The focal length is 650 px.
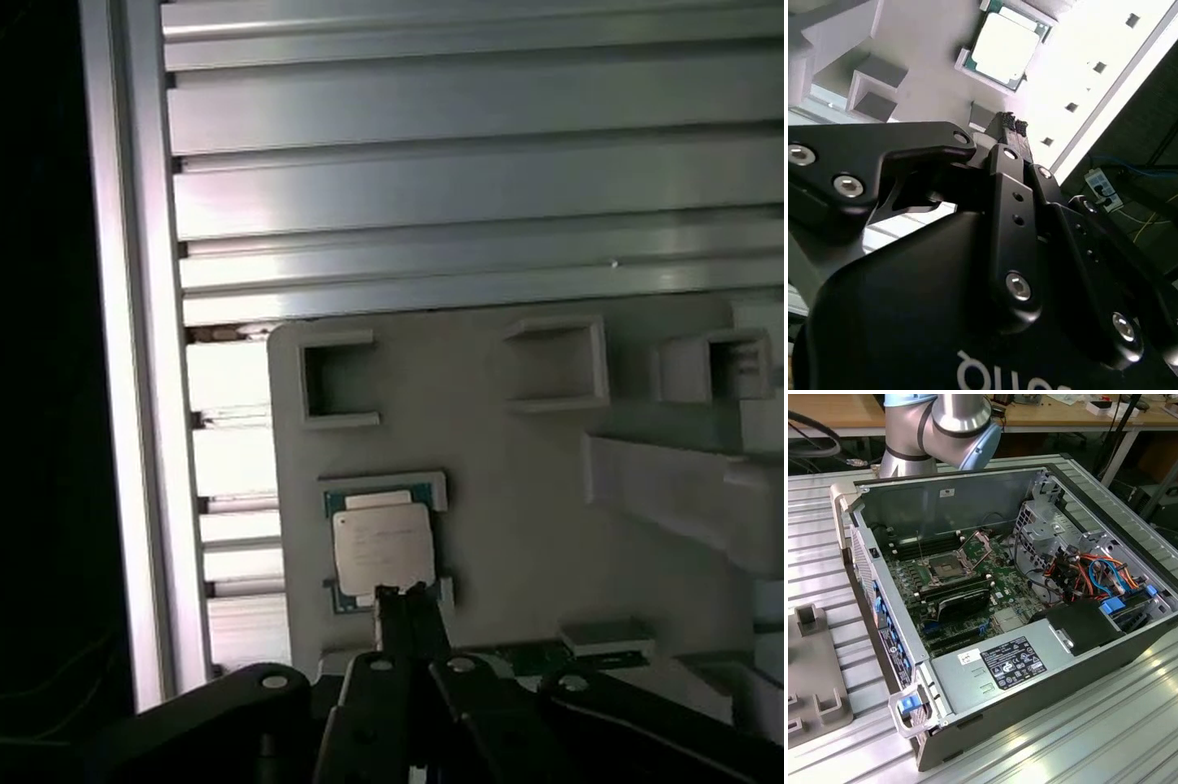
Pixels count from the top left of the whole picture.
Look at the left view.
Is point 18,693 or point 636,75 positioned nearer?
point 636,75

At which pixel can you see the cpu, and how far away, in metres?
(381,547), 0.280 metres

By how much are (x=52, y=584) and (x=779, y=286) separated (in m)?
1.17

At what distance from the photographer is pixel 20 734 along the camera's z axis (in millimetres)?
1097

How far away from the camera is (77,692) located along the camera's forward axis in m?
1.10

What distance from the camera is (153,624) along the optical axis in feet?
0.96

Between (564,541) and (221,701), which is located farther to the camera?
(564,541)

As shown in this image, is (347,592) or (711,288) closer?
(347,592)

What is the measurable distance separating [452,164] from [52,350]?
1.01 metres

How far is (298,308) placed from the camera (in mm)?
300

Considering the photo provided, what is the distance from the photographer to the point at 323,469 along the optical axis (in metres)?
0.29

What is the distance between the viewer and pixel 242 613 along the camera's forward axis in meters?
0.30

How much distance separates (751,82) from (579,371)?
0.17 metres

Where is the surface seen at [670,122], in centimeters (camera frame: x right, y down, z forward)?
(13.1, -12.7, 31.0)

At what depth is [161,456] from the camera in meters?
0.30

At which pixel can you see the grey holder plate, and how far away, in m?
(502, 457), 0.298 m

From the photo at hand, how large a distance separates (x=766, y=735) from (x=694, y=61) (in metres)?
0.31

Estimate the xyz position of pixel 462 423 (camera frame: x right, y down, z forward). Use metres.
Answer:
(0.032, 0.015, 0.297)

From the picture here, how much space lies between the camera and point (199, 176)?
297 millimetres
